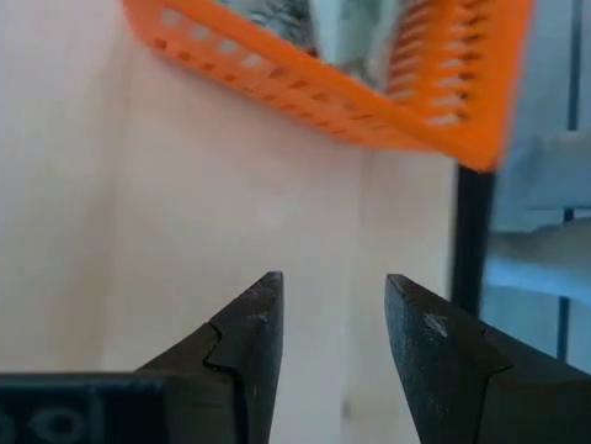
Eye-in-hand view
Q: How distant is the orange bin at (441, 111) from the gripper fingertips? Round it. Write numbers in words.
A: three inches
